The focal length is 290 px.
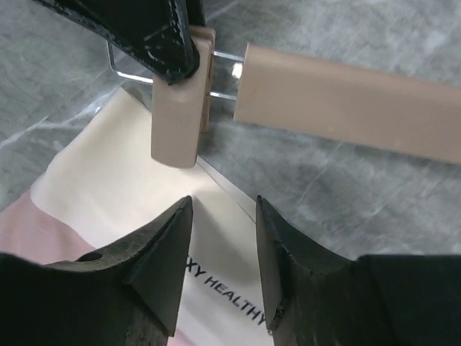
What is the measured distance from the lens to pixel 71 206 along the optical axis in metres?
0.156

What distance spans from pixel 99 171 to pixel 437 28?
178mm

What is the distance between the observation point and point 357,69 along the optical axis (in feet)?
0.334

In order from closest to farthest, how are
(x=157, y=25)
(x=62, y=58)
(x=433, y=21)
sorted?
(x=157, y=25) → (x=433, y=21) → (x=62, y=58)

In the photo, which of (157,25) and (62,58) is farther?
(62,58)

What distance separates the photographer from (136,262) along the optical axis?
0.245ft

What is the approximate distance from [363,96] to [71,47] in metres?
0.147

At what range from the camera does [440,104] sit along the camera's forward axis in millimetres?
102

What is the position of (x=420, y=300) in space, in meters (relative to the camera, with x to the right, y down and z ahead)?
(0.020, 0.013, 0.031)

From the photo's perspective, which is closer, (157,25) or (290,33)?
(157,25)

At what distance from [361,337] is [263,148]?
11.7cm

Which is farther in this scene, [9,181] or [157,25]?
[9,181]

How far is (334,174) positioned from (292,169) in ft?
0.069

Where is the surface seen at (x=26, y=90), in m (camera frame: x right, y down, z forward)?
(-0.113, -0.046, 0.161)

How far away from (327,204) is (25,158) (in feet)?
0.552

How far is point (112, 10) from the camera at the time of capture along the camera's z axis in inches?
3.30

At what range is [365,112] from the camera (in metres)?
0.107

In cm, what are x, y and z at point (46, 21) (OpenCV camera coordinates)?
(-9.8, -8.1, 15.5)

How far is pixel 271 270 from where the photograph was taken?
0.091m

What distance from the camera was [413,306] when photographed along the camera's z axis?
1.20 inches

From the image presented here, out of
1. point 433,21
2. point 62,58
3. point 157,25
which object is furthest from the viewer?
point 62,58

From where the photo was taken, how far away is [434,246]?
0.144m

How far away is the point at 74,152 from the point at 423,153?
164 mm
